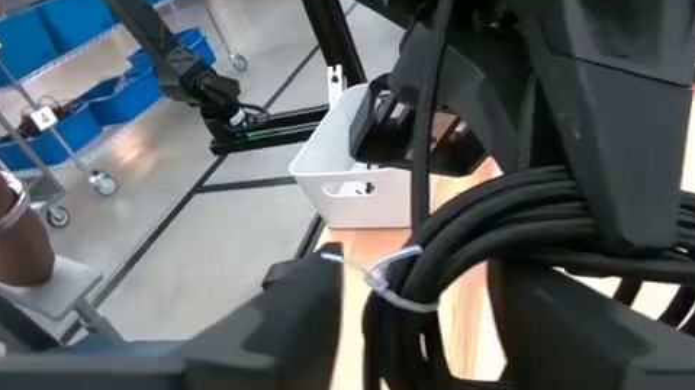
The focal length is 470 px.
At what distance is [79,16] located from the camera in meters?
2.780

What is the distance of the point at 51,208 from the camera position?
273.2 centimetres

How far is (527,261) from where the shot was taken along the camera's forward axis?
90mm

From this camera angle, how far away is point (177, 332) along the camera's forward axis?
5.656 ft

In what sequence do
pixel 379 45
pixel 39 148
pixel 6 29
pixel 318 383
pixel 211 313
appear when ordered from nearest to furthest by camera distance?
pixel 318 383 → pixel 211 313 → pixel 6 29 → pixel 39 148 → pixel 379 45

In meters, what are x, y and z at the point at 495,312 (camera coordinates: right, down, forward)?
(0.032, 0.025, 0.101)

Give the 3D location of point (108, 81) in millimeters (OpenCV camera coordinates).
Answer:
(-1659, -788, 3291)

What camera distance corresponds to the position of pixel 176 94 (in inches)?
27.31

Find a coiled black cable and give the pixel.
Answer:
[585,271]

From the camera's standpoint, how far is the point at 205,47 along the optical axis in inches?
137.77

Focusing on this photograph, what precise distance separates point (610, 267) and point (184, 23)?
4.461 meters

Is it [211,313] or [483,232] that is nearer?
[483,232]

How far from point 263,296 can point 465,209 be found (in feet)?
0.138

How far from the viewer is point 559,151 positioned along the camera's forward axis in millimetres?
97

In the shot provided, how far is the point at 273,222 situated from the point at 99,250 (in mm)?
997

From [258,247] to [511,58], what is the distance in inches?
74.70

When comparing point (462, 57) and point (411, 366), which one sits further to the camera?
point (462, 57)

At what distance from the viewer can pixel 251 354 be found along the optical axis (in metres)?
0.059
